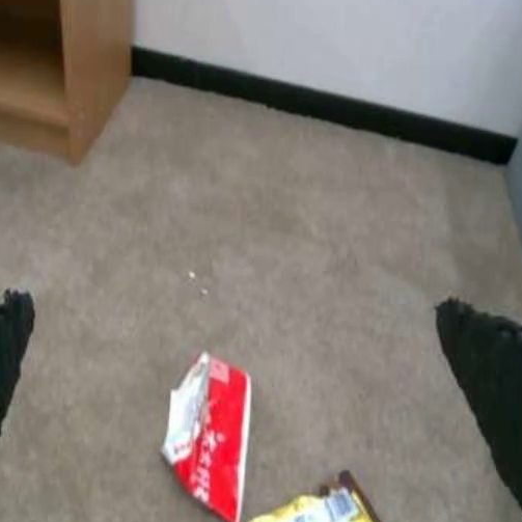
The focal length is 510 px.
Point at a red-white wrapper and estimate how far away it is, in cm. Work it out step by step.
Position in the image: (209, 436)
Endpoints: (166, 434), (247, 442)
Span in the image = sqrt((247 - 166)^2 + (442 - 434)^2) = 81 px
Physical span ≈ 9.4 cm
Depth = focal length * physical span / span in the image = 510 * 9.4 / 81 = 59.2 cm
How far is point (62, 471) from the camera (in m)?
0.565
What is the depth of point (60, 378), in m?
0.638
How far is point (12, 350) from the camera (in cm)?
11.6
